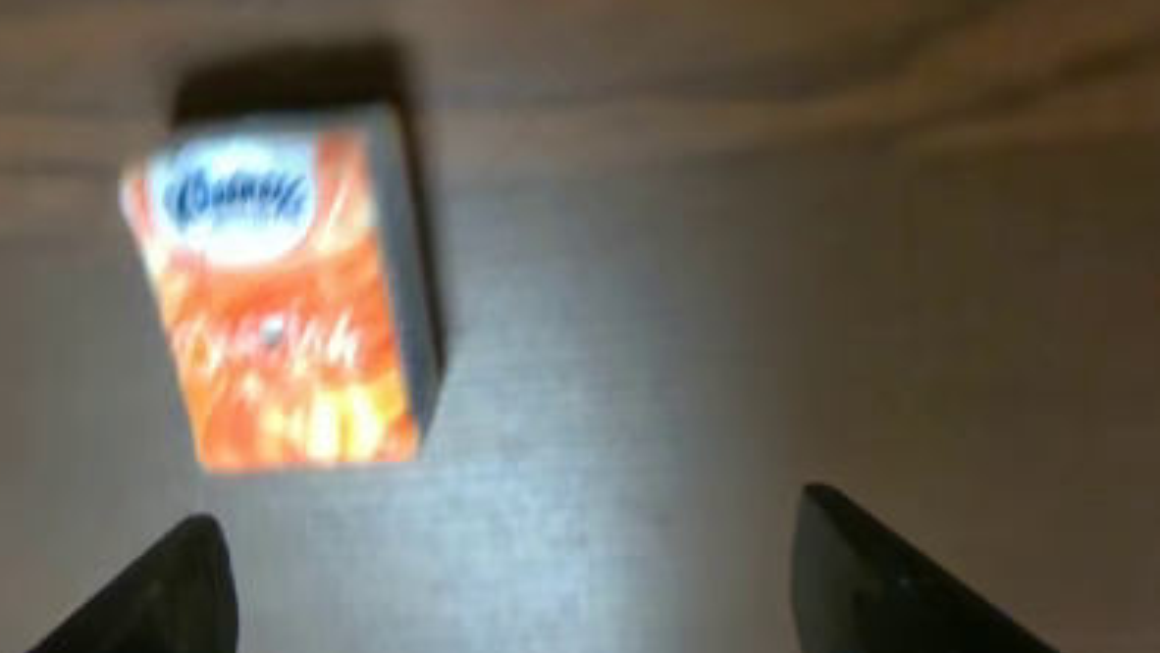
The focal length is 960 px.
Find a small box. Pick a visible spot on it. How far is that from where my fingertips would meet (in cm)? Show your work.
Where the fingertips would meet: pixel (484, 584), depth ≈ 9.5 cm
Small box: pixel (269, 207), depth ≈ 19.0 cm
Ahead = object depth - fingertip depth = 19.0 - 9.5 = 9.5 cm
Right of the fingertips ≈ -4.3 cm
Down from the fingertips ≈ -4.0 cm
Distance = √(ahead² + right² + down²) = √(9.5² + (-4.3)² + (-4.0)²) = 11.2 cm
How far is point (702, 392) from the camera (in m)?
0.228
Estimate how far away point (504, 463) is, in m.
0.239
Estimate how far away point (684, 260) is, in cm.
21.7
